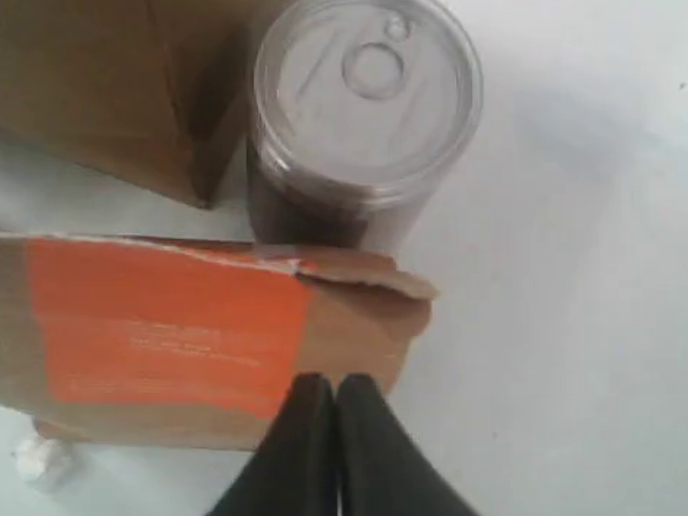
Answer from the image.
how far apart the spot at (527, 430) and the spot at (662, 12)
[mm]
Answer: 239 millimetres
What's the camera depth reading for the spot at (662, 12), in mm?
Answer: 397 millimetres
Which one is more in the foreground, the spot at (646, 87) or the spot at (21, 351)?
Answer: the spot at (21, 351)
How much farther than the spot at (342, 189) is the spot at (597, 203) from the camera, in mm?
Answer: 142 millimetres
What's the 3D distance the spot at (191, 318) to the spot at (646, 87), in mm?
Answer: 298 millimetres
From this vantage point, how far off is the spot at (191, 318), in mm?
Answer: 184 millimetres
